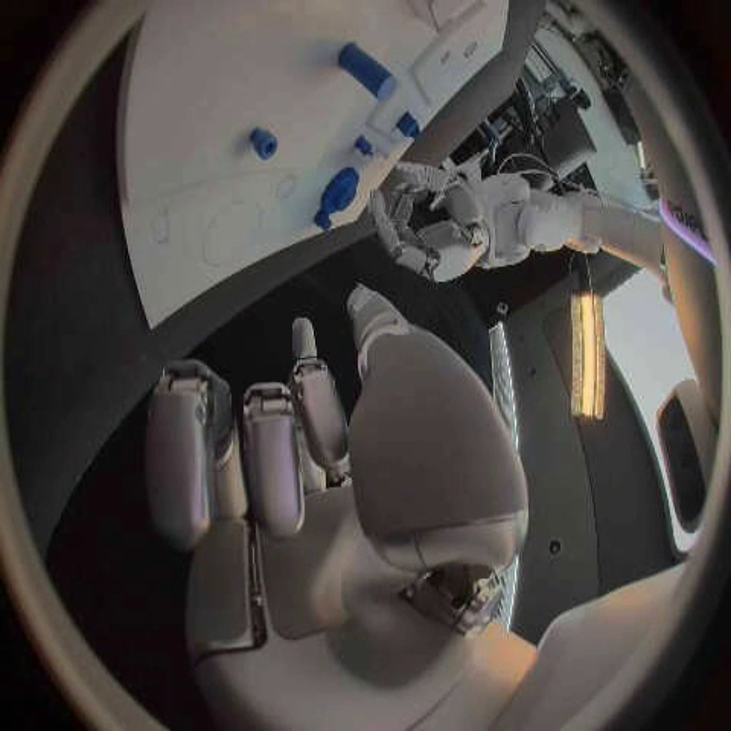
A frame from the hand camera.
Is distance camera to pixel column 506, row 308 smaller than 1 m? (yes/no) no
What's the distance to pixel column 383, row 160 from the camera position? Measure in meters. about 0.259 m
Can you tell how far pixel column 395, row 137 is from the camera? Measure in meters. about 0.218 m
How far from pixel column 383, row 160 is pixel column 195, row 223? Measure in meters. about 0.279 m
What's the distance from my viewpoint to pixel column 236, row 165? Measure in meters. about 0.093 m
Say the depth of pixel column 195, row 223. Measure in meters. about 0.106 m
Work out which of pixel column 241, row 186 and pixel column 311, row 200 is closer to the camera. pixel column 241, row 186
